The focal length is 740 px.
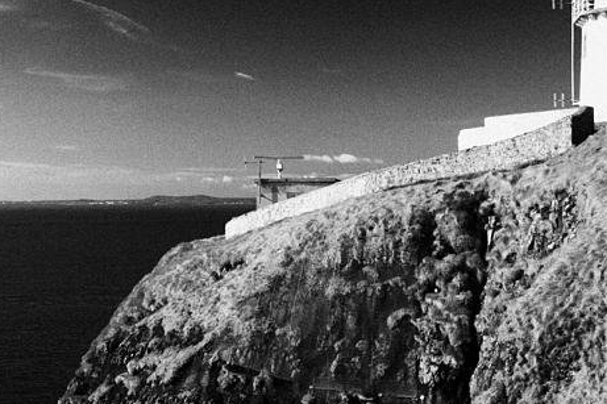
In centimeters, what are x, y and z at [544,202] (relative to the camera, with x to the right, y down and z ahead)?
(899, 0, 2766)

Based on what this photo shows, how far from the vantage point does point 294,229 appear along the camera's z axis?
3204cm

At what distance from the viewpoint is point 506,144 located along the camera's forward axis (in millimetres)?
31689

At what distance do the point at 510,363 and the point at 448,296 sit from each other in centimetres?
368

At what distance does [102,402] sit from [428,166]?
56.8 feet

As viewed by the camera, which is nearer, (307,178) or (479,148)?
(479,148)

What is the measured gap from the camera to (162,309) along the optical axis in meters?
32.9

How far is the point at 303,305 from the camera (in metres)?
28.8

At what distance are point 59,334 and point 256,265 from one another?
39.2 meters

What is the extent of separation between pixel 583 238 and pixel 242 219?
19879 millimetres

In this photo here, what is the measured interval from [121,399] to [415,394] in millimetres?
12233

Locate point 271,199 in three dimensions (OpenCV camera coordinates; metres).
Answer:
(-1.94, -0.16, 45.22)

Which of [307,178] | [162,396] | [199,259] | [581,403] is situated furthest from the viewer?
[307,178]

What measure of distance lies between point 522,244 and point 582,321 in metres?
4.58

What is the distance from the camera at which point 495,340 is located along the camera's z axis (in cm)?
2497

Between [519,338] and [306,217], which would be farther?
[306,217]

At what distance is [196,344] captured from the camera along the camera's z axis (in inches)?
1171

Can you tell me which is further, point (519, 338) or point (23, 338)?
point (23, 338)

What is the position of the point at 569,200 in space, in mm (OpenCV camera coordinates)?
(9743, -49, 27146)

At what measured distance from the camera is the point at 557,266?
25418mm

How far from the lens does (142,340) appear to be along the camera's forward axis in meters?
32.1

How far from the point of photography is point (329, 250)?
1173 inches

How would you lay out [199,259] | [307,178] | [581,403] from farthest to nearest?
[307,178] > [199,259] > [581,403]
